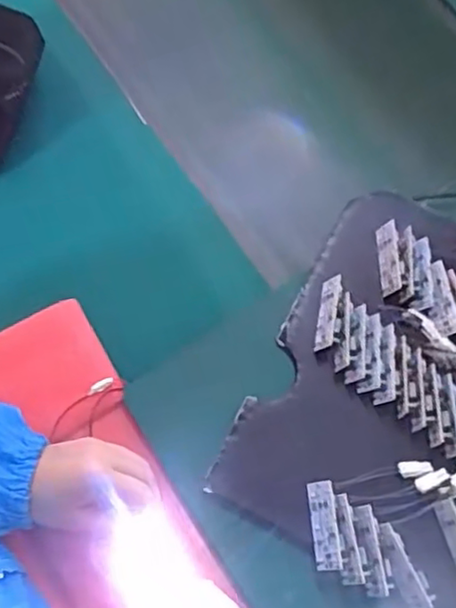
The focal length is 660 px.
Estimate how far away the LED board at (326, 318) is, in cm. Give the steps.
Opposite edges: (335, 275), (324, 350)
Real span ≈ 6.4 cm
Span in pixels = √((335 − 324)² + (350 − 275)²) = 76 px
Depth = focal length × real span ÷ span in pixels = 660 × 6.4 ÷ 76 = 55.6 cm
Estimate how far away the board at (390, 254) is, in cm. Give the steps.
Opposite edges: (386, 222), (393, 295)
Real span ≈ 6.4 cm
Span in pixels = √((393 − 386)² + (295 − 222)²) = 73 px
Depth = focal length × real span ÷ span in pixels = 660 × 6.4 ÷ 73 = 57.9 cm
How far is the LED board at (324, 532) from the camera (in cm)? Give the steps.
Opposite edges: (319, 481), (330, 572)
Real span ≈ 7.1 cm
Span in pixels = √((330 − 319)² + (572 − 481)²) = 92 px
Depth = focal length × real span ÷ span in pixels = 660 × 7.1 ÷ 92 = 50.9 cm
